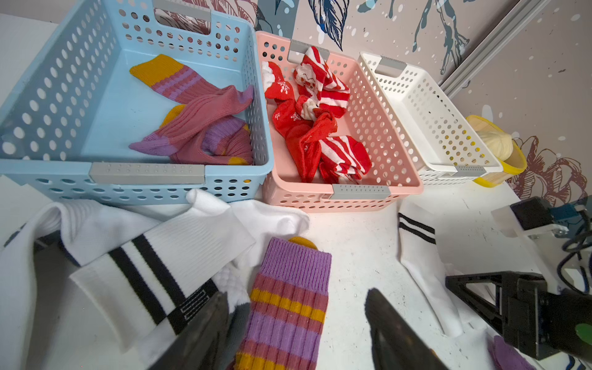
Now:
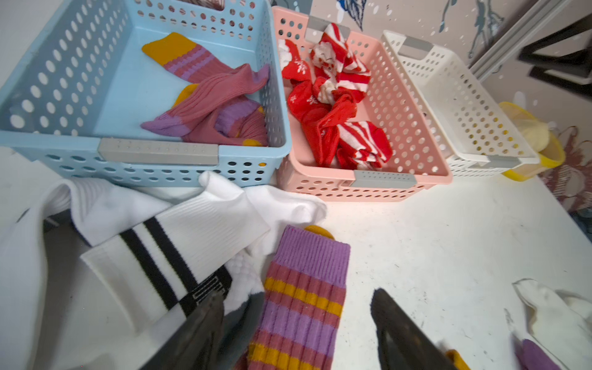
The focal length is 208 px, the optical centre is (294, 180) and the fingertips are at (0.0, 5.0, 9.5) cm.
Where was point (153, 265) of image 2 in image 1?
[141, 281]
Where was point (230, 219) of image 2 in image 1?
[217, 234]
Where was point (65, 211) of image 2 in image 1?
[54, 232]
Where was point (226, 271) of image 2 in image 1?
[213, 284]
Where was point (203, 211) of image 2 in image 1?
[190, 227]
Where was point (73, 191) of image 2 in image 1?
[63, 213]
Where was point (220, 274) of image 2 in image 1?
[207, 288]
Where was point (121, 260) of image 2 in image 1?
[110, 278]
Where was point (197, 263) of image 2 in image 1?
[185, 278]
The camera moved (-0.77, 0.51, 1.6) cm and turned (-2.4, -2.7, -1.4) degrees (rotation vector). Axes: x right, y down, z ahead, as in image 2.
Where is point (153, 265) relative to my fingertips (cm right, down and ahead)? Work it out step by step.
Match in image 1: (141, 281)
Lens distortion: small
Corrected for the turn = (141, 281) rotated by (2.4, 2.7, 1.4) degrees = (156, 264)
Parallax in x = 156 − 153 = 3 px, too small to triangulate
Estimated depth ≈ 17.6 cm
Right of the camera ≈ -12.0 cm
Down from the camera ≈ 6.7 cm
From the fingertips = (right, down, depth) − fingertips = (-12.0, 6.7, 17.6) − (0.0, 5.0, 9.5) = (-12.0, 1.7, 8.1) cm
Is that point where the fingertips would close? no
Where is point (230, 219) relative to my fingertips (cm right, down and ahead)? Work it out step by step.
Match in image 1: (217, 234)
Lens distortion: small
Corrected for the turn = (217, 234) rotated by (2.4, 2.7, 1.4) degrees = (227, 222)
Parallax in x = 227 − 230 = -3 px, too small to triangulate
Estimated depth ≈ 20.7 cm
Right of the camera ≈ -6.4 cm
Down from the camera ≈ 3.6 cm
From the fingertips = (right, down, depth) − fingertips = (-6.4, 3.6, 20.7) − (0.0, 5.0, 9.5) = (-6.4, -1.4, 11.2) cm
Is that point where the fingertips would close? no
